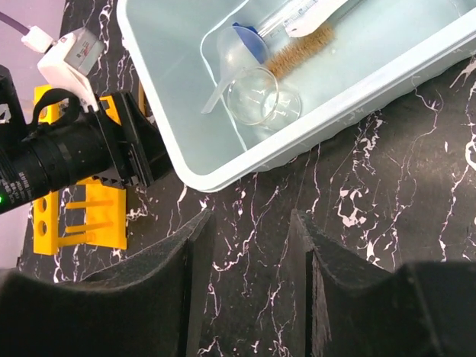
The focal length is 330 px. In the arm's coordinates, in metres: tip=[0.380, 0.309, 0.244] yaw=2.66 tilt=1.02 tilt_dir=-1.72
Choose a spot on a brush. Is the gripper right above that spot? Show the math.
Brush: at (295, 53)
Where the gripper would land: (359, 205)
Offset right in the image: about -0.058 m
Offset up in the image: about 0.167 m
Image right, in the arm's axes = (cos(yaw), sin(yaw)) = (cos(2.66), sin(2.66)) = (-0.886, 0.463)
Image up, in the arm's axes = (-sin(yaw), cos(yaw)) = (-0.463, -0.886)
Move = offset right * image right + offset up * image up = -0.058 * (-0.886, 0.463) + 0.167 * (-0.463, -0.886) = (-0.026, -0.175) m
New position = tip + move = (0.380, 0.309) + (-0.026, -0.175) = (0.354, 0.134) m
Distance to move = sqrt((-0.026)^2 + (-0.175)^2) = 0.177 m
Lined up (within 0.02 m)? 0.177 >= 0.02, so no
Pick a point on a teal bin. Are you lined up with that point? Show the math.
Teal bin: at (410, 32)
Where the gripper would land: (359, 205)
Offset right in the image: about 0.057 m
Offset up in the image: about 0.171 m
Image right, in the arm's axes = (cos(yaw), sin(yaw)) = (cos(2.66), sin(2.66)) = (-0.886, 0.463)
Image up, in the arm's axes = (-sin(yaw), cos(yaw)) = (-0.463, -0.886)
Move = offset right * image right + offset up * image up = 0.057 * (-0.886, 0.463) + 0.171 * (-0.463, -0.886) = (-0.130, -0.125) m
New position = tip + move = (0.380, 0.309) + (-0.130, -0.125) = (0.250, 0.184) m
Distance to move = sqrt((-0.130)^2 + (-0.125)^2) = 0.180 m
Lined up (within 0.02 m)? 0.180 >= 0.02, so no
